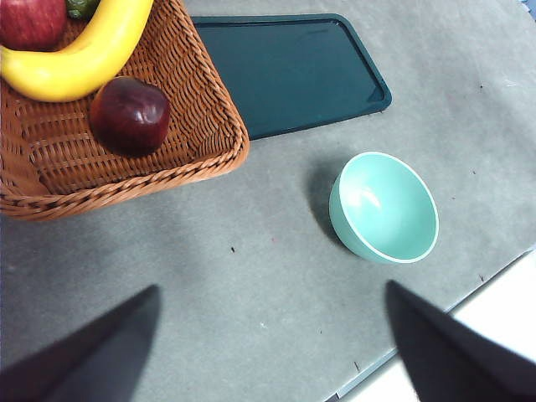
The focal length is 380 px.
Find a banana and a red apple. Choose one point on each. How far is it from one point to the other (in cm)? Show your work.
Banana: pixel (65, 74), depth ≈ 29.8 cm
Red apple: pixel (129, 110), depth ≈ 28.9 cm
Gap across the image ≈ 6.1 cm
Depth gap = 29.8 - 28.9 = 0.9 cm
Distance = √(gap across the image² + depth gap²) = √(6.1² + 0.9²) = 6.2 cm
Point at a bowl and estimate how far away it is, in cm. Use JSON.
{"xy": [383, 218], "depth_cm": 43.7}
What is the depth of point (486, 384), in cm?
7.2
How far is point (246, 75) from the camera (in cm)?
44.1
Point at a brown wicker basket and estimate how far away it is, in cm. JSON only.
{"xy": [59, 173], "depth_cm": 30.7}
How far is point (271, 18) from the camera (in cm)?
49.5
